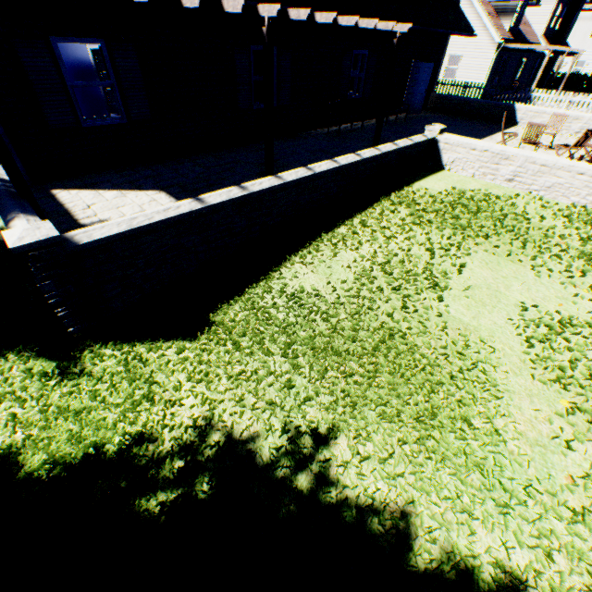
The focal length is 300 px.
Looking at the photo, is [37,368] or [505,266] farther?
[505,266]

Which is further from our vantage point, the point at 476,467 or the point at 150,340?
the point at 150,340

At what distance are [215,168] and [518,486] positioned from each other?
8.55 m

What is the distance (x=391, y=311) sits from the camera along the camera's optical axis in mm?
4531

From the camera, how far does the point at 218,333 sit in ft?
14.0

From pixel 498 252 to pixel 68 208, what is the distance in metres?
8.37

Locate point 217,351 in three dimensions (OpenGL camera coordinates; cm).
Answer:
(-106, -76, -403)

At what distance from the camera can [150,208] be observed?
19.7ft

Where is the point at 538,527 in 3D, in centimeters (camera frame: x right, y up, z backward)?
(214, -204, -261)

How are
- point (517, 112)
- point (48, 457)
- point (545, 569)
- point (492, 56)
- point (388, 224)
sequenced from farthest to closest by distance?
point (492, 56) → point (517, 112) → point (388, 224) → point (48, 457) → point (545, 569)

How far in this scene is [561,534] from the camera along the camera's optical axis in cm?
259

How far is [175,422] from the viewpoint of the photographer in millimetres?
3438

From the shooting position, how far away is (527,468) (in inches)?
117

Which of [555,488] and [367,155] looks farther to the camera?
[367,155]

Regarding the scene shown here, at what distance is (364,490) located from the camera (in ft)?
9.45

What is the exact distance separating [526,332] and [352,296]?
2472 millimetres

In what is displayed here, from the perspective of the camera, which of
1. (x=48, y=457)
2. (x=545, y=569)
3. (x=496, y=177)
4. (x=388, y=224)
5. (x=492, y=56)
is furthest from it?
(x=492, y=56)

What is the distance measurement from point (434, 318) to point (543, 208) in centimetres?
510

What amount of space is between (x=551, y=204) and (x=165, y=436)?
30.4 feet

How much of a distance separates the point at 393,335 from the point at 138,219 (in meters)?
3.83

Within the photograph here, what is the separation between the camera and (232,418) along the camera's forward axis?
11.2 ft

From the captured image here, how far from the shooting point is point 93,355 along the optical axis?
399 centimetres

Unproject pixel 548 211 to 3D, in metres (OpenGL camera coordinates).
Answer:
(5.95, 1.99, -6.96)
